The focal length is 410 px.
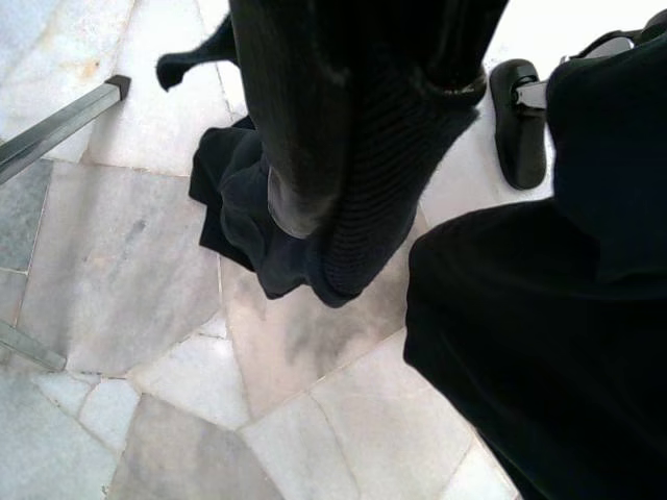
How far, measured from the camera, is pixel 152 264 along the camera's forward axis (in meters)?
0.631

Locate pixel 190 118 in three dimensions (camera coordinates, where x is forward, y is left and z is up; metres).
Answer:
(0.612, 0.212, 0.203)

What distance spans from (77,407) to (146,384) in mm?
114

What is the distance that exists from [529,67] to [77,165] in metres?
0.679

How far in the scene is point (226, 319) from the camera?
0.643 metres

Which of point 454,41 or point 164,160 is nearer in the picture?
point 454,41

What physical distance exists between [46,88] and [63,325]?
35.2 centimetres

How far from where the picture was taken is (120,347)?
0.639m

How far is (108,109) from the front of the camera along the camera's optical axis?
23.72 inches

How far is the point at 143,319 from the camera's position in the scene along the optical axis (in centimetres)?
63.7

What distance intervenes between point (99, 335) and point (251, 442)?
0.949ft

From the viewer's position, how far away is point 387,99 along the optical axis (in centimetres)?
7.7

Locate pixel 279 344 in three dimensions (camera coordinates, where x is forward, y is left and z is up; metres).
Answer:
(0.650, 0.084, -0.139)

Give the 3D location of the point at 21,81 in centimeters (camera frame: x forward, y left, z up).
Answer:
(59.5, 45.0, 25.0)

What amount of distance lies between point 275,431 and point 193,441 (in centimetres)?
13.1

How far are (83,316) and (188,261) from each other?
181 millimetres

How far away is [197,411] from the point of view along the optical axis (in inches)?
25.64

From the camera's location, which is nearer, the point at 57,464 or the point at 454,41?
the point at 454,41

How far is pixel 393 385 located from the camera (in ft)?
2.182

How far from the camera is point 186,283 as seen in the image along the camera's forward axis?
25.02 inches

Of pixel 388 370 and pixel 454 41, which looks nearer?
pixel 454 41
